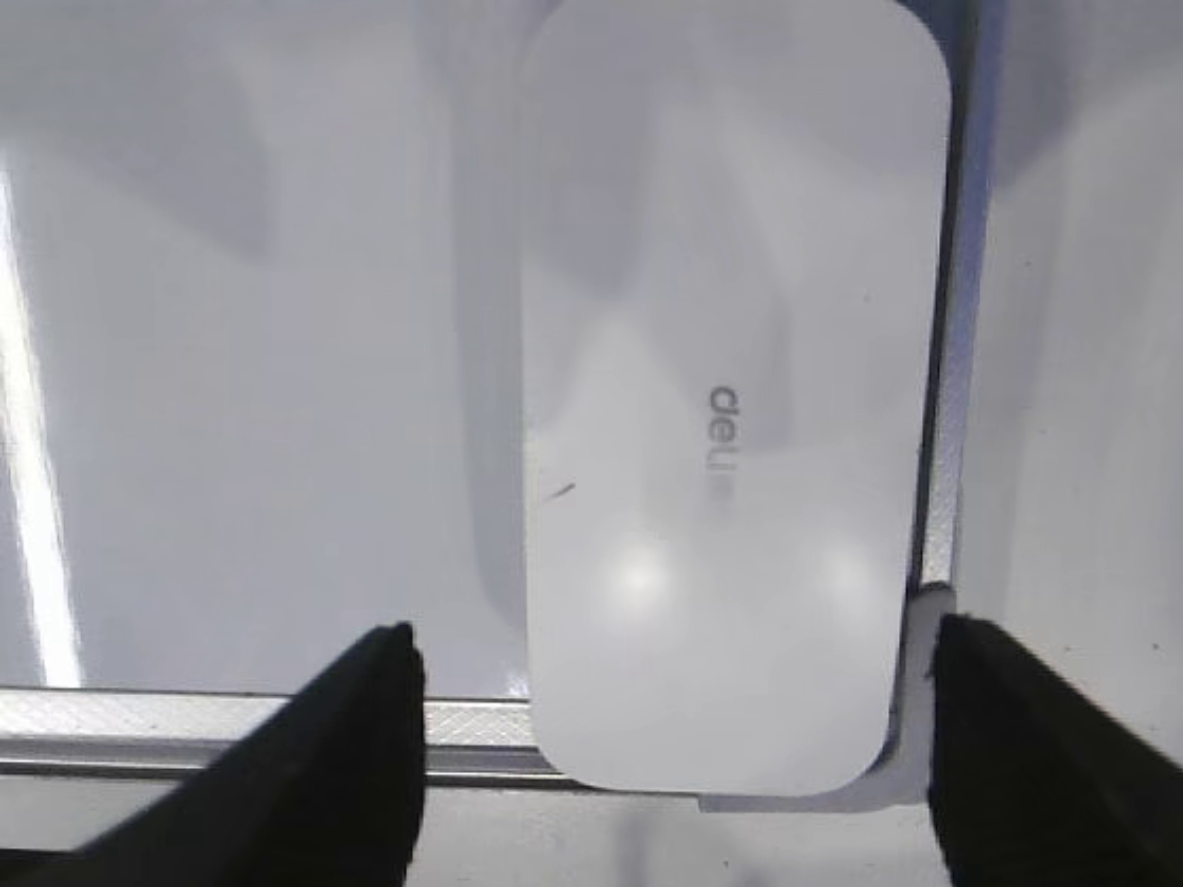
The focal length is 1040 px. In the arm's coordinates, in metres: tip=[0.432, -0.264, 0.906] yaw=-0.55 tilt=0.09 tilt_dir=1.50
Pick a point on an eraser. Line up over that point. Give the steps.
Eraser: at (729, 392)
Going straight down, the gripper lands at: (678, 530)
Gap right in the picture ~ 0.008 m
Gap up in the picture ~ 0.023 m
Picture right, in the arm's axes = (cos(yaw), sin(yaw)) = (cos(-0.55), sin(-0.55)) = (0.853, -0.523)
Picture up, in the arm's axes = (-sin(yaw), cos(yaw)) = (0.523, 0.853)
Move = gap right * picture right + gap up * picture up = 0.008 * (0.853, -0.523) + 0.023 * (0.523, 0.853) = (0.019, 0.015) m
Goal = tip + move = (0.432, -0.264) + (0.019, 0.015) = (0.451, -0.249) m
Length of the move = sqrt(0.019**2 + 0.015**2) = 0.024 m
Lined up before moving (within 0.02 m)? 0.024 >= 0.02, so no
